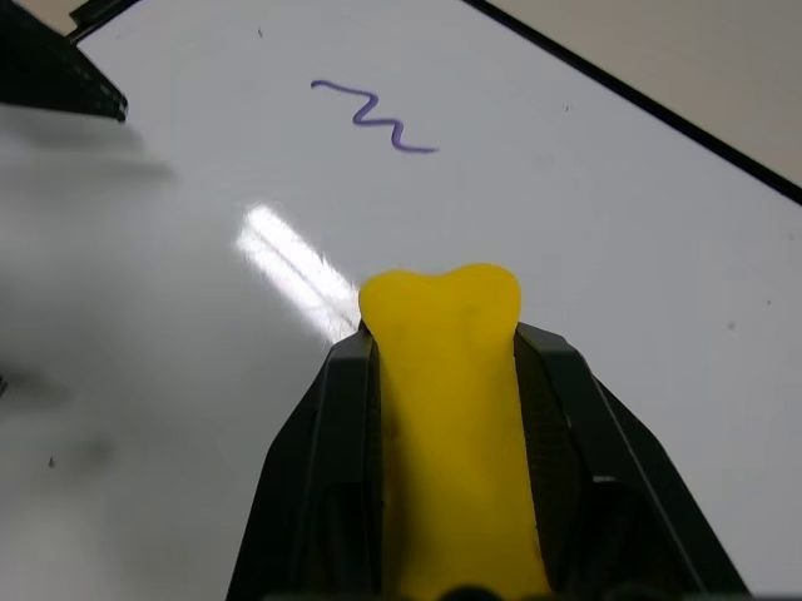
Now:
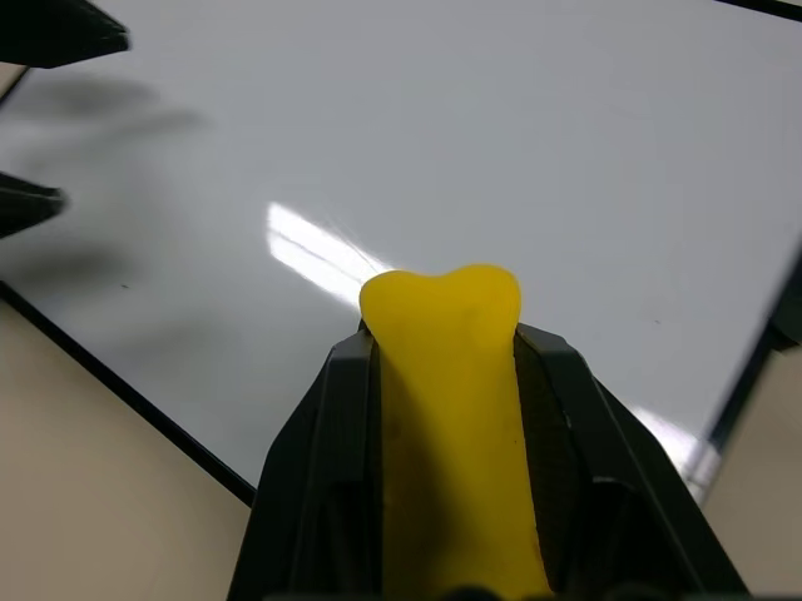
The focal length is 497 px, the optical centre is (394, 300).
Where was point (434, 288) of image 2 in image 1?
moved
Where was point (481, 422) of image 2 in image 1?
moved
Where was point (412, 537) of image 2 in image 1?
moved
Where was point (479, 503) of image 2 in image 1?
moved
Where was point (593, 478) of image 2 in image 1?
on the gripper
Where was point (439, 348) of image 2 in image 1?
moved
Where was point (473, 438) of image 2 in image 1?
moved
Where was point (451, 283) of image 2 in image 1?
moved
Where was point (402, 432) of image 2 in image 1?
moved
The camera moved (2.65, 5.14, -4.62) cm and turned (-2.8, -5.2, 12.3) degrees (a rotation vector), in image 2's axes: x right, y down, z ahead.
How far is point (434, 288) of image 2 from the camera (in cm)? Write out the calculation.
In image 1: it moved, so can't triangulate
Estimated depth: about 10.1 cm
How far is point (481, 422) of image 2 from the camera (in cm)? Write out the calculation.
In image 1: it moved, so can't triangulate
Estimated depth: about 8.9 cm
